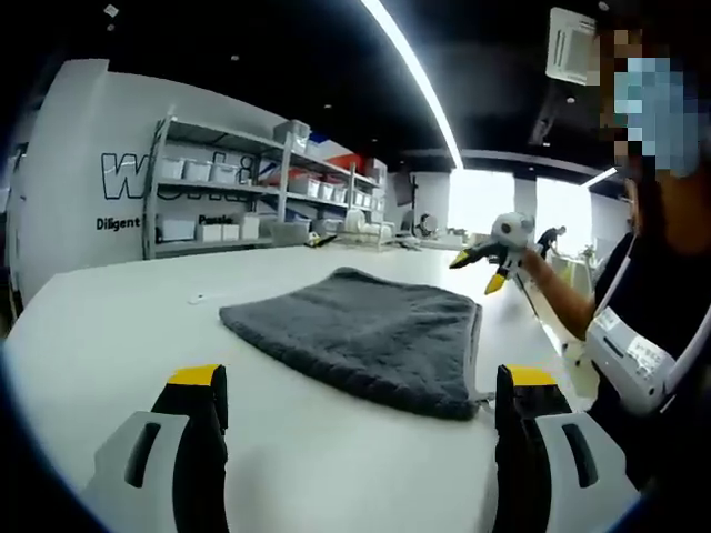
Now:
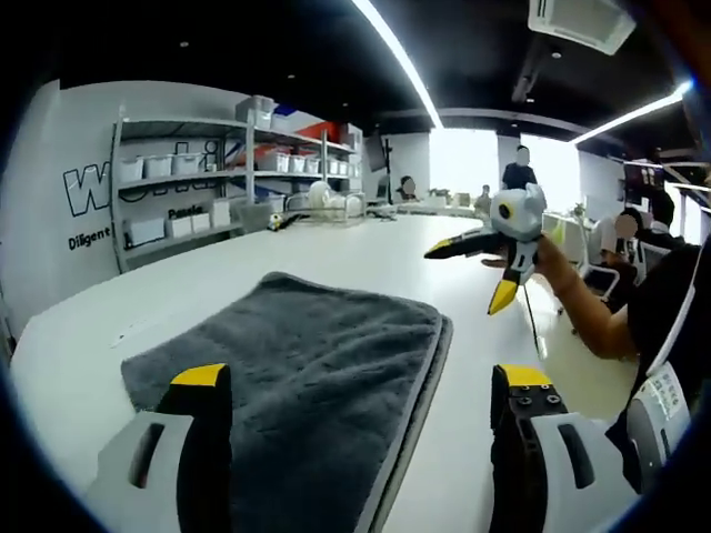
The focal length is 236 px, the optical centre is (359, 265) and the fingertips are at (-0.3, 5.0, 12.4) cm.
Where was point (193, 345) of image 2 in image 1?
[288, 305]
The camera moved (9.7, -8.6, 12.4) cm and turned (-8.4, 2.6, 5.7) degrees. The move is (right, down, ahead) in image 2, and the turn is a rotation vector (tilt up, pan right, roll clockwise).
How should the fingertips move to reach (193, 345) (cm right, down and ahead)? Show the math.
Same point in image 1: (288, 305)
Lens distortion: too large to triangulate
Estimated depth ≈ 24.6 cm
Right of the camera ≈ -22.4 cm
Down from the camera ≈ 10.8 cm
From the fingertips = (right, down, depth) − fingertips = (-22.4, 10.8, 24.6) − (-0.3, 5.0, 12.4) = (-22.1, 5.8, 12.2) cm
Between the fingers? no
